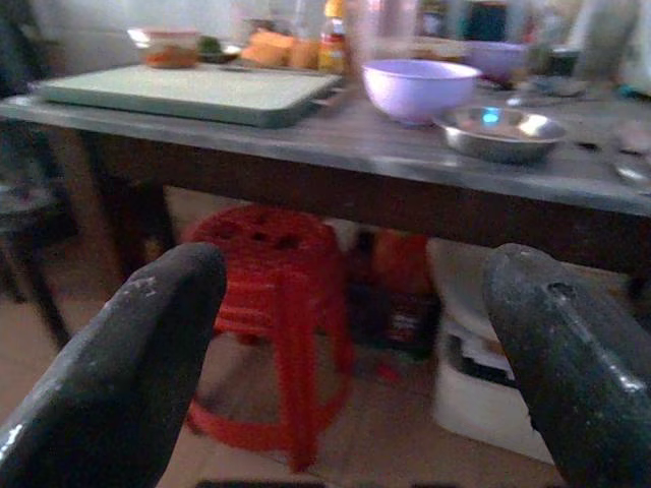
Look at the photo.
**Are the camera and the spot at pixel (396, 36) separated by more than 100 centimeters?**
no

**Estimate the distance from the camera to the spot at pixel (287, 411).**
Depth: 76.4 centimeters.

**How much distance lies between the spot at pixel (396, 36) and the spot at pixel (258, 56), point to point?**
approx 25.4 centimeters

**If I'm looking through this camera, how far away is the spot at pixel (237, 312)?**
62.7 centimeters or so.

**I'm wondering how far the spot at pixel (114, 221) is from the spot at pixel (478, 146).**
Just about 53.2 centimeters.

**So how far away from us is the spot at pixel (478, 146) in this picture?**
Depth: 40.0 centimeters.

